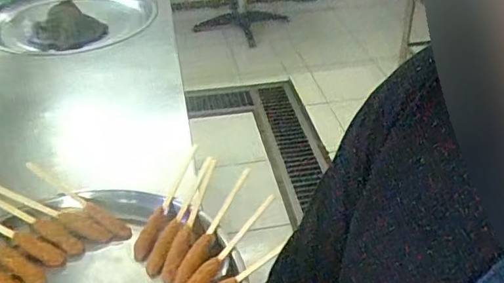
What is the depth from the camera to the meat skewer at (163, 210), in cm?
79.7
